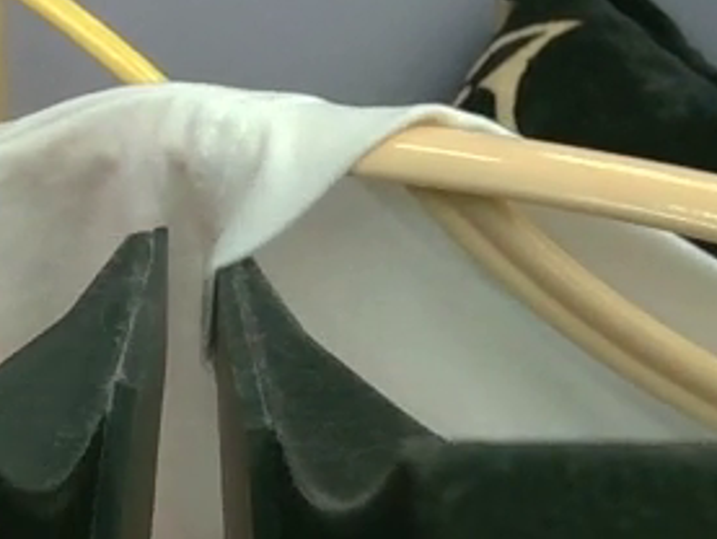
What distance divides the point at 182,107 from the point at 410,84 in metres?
0.652

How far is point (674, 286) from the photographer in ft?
0.472

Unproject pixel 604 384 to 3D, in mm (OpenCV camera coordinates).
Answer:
(34, 16, 152)

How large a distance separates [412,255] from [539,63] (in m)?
0.546

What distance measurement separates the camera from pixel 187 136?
0.473ft

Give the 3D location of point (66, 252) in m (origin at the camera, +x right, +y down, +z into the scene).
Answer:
(-0.048, -0.003, 0.162)

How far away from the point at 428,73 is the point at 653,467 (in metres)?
0.767

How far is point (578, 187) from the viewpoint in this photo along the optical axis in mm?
129

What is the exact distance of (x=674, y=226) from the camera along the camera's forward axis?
12.7cm

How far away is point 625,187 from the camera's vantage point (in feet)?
0.419

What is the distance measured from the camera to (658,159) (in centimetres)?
61.2

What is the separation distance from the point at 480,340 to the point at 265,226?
0.040 metres

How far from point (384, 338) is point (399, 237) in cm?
1.6

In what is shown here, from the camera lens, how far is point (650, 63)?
2.181ft

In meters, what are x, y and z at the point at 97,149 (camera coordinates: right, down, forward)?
(-0.040, -0.018, 0.152)

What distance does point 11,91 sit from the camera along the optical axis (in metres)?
0.581

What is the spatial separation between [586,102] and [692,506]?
0.625m

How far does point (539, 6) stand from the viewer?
0.720 m
